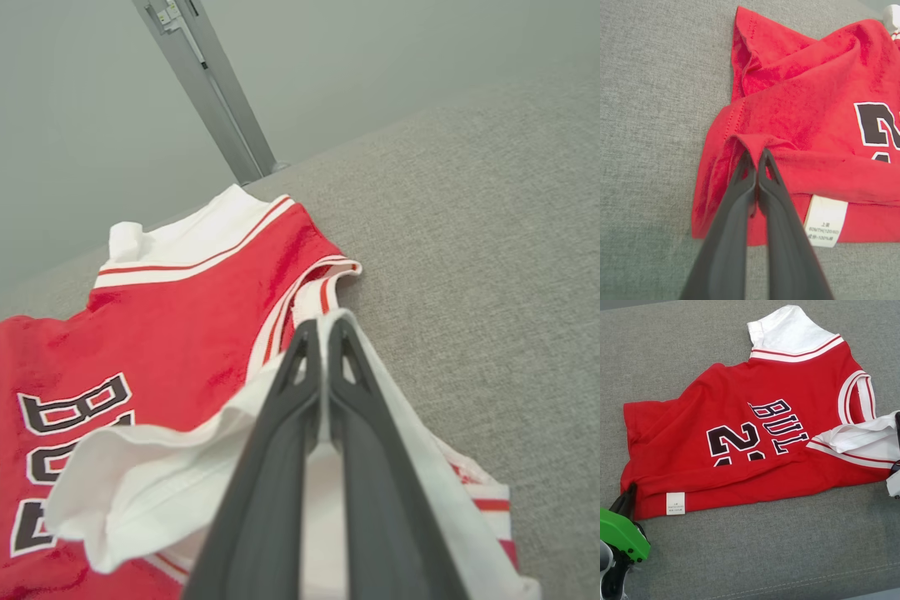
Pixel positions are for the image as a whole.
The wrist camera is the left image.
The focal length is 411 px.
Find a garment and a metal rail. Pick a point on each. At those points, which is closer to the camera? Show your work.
Garment: at (176, 334), depth ≈ 24.5 cm
Metal rail: at (206, 83), depth ≈ 55.6 cm
Depths: 24.5 < 55.6
Closer to the camera: garment
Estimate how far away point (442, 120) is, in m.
0.311
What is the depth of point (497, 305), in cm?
18.8
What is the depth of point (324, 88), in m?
0.569
